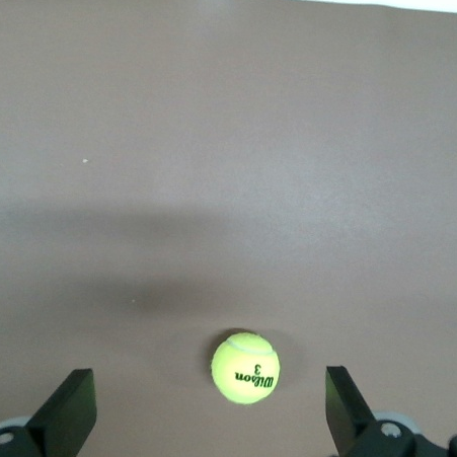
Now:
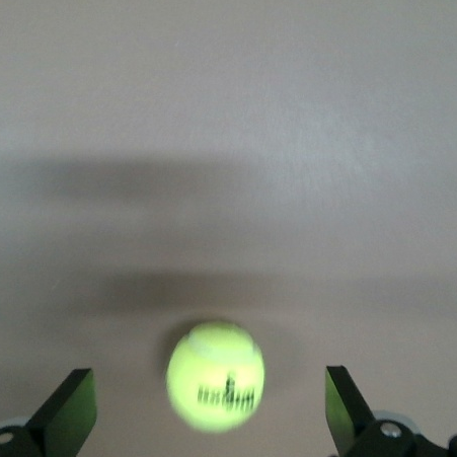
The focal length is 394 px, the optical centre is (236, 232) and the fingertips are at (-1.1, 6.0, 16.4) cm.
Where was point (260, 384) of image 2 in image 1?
[277, 376]
